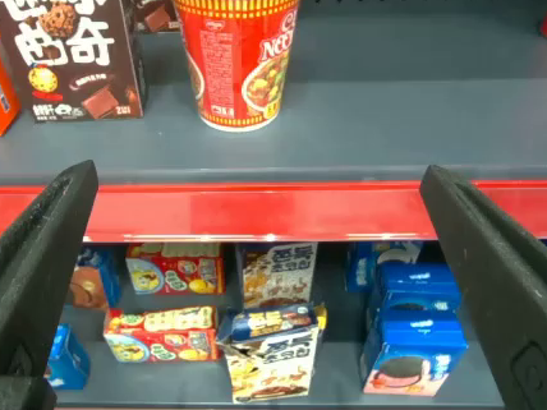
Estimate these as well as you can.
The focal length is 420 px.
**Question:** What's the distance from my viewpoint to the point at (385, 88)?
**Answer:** 37.7 centimetres

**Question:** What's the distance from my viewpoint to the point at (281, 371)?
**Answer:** 53.7 centimetres

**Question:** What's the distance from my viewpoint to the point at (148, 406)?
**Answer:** 56.9 centimetres

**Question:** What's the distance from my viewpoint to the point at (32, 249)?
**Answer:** 8.9 centimetres

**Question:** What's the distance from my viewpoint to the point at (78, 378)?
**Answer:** 55.7 centimetres

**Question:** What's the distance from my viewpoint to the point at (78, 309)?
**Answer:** 63.4 centimetres

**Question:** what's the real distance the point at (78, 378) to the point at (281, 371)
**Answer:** 27.7 centimetres

